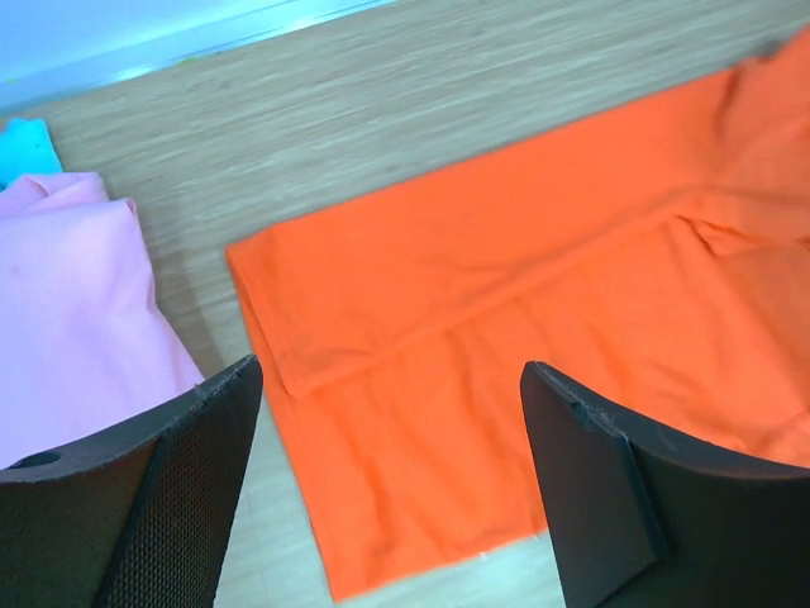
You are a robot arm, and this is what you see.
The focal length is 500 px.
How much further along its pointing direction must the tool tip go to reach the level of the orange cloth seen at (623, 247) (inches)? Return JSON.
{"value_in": 9.4}
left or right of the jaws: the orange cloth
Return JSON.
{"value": "right"}
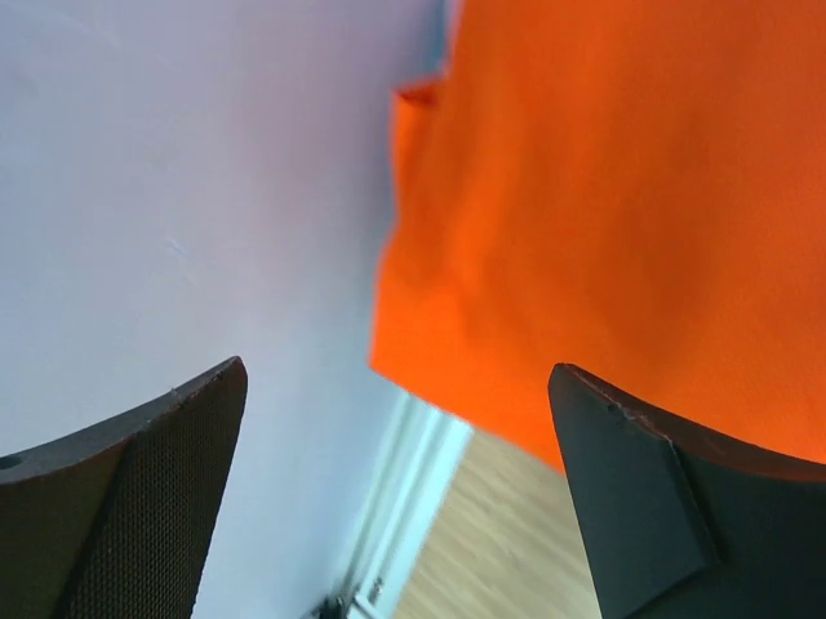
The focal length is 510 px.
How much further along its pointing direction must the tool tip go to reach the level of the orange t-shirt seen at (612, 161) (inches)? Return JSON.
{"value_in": 2.9}
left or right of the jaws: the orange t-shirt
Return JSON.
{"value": "right"}
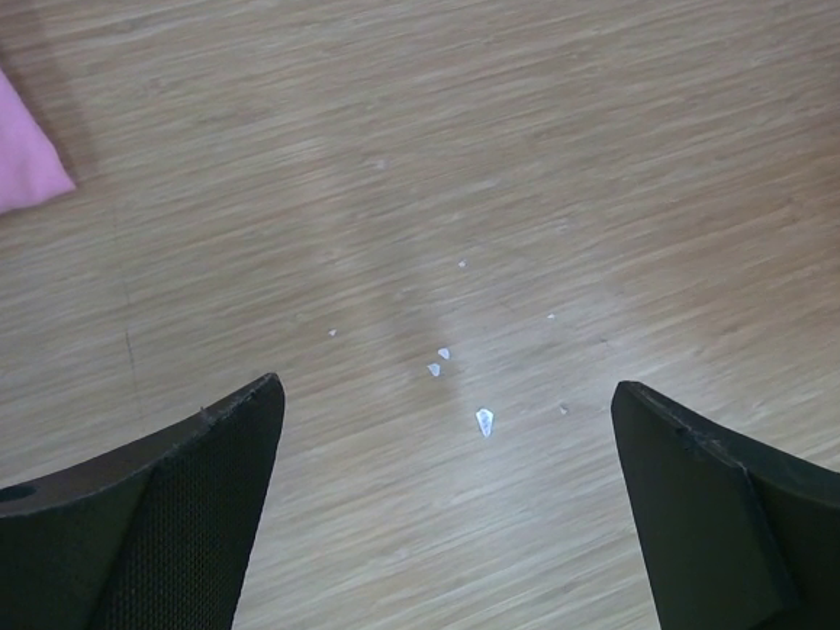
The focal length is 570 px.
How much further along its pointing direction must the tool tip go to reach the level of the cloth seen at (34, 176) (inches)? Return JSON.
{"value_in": 5.5}
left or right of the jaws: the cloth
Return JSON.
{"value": "left"}
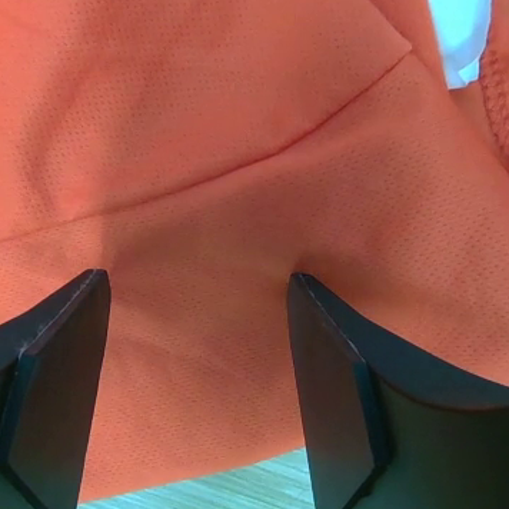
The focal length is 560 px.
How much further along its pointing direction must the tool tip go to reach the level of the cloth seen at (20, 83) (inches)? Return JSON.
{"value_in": 1.3}
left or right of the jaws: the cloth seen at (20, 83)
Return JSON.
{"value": "left"}
